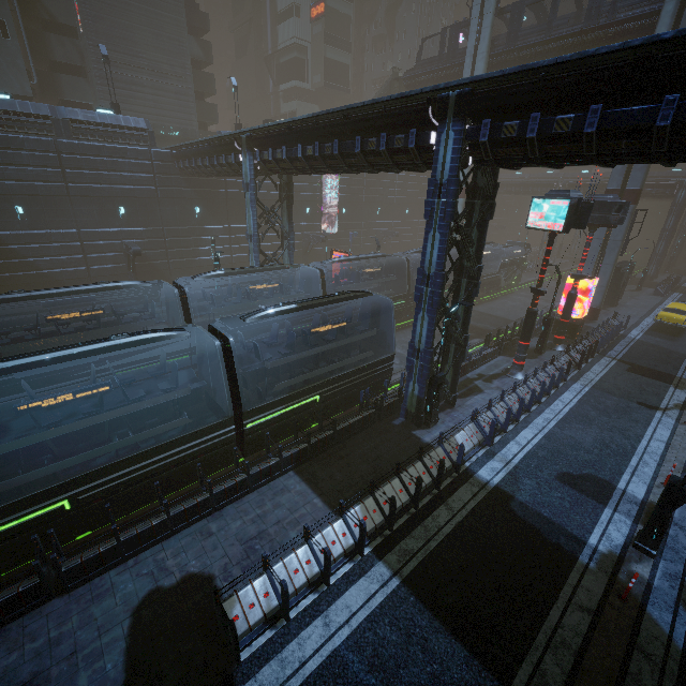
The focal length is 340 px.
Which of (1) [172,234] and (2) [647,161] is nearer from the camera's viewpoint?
(2) [647,161]

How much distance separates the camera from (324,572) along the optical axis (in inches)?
336

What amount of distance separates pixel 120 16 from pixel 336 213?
26.3 meters

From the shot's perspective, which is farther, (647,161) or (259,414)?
(259,414)

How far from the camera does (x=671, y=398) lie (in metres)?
17.8

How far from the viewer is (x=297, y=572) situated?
847cm

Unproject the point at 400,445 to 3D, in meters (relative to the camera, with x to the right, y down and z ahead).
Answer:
(2.29, 4.09, 13.70)

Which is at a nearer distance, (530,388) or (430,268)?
(430,268)

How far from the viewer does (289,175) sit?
2159 centimetres

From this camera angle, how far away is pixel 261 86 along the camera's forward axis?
194 feet

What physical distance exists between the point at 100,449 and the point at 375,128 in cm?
1375

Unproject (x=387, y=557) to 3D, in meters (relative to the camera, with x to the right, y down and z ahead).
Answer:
(1.22, 5.90, 9.41)

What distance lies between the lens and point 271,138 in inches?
683

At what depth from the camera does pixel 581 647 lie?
7688 mm

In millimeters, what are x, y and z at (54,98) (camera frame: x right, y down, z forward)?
(-27871, -23631, 33094)

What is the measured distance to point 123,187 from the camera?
88.8 ft

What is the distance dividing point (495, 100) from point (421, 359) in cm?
851

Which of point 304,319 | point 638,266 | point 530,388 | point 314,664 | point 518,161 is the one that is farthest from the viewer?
point 638,266

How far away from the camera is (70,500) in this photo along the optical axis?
910cm

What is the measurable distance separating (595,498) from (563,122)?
37.9ft

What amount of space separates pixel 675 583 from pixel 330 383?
11.7 m

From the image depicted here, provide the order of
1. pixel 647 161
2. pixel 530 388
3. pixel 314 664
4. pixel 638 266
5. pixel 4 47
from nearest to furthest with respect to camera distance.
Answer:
pixel 314 664 → pixel 647 161 → pixel 530 388 → pixel 4 47 → pixel 638 266

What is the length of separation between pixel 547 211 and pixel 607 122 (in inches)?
357
